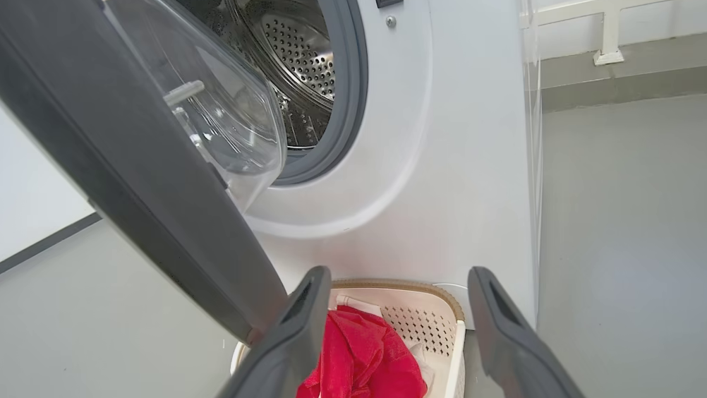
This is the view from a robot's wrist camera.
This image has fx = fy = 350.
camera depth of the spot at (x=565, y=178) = 69 cm.
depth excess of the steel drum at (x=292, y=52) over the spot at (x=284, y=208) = 19 cm.
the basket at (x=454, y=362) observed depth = 33 cm.
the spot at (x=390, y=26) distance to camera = 28 cm.
